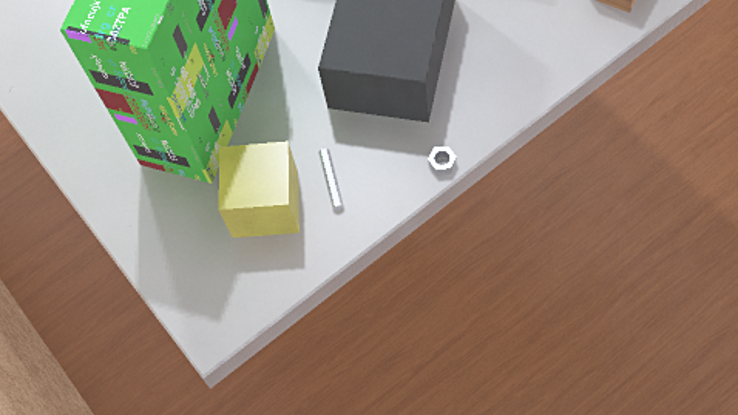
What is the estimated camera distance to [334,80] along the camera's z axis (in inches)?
34.74

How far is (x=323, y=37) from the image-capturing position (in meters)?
0.96

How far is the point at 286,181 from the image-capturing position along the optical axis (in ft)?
2.76

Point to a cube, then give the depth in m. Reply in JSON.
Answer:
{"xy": [258, 190], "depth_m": 0.841}

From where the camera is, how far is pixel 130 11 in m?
0.74

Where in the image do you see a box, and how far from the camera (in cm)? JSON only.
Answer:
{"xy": [388, 31], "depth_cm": 87.8}

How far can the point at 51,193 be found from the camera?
6.247ft

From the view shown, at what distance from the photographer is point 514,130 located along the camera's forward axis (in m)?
0.90

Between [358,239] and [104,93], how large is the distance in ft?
0.73

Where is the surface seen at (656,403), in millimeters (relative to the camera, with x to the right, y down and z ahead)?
(418, 285, 1668)

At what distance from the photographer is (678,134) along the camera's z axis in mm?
1846

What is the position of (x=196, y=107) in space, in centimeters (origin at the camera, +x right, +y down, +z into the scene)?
(-12.8, -7.4, 83.4)

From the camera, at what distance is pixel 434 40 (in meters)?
0.87
